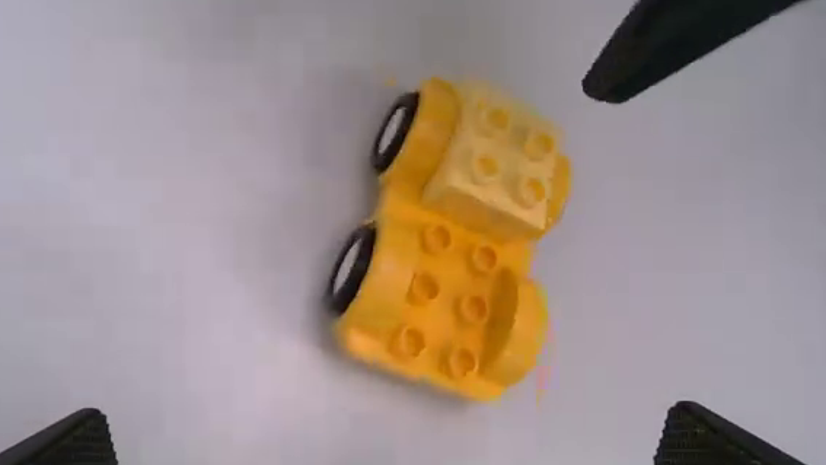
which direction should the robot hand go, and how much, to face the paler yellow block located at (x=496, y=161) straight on Right 3 centimetres, then up 2 centimetres
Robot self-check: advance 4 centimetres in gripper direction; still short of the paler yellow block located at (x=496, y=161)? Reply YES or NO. YES
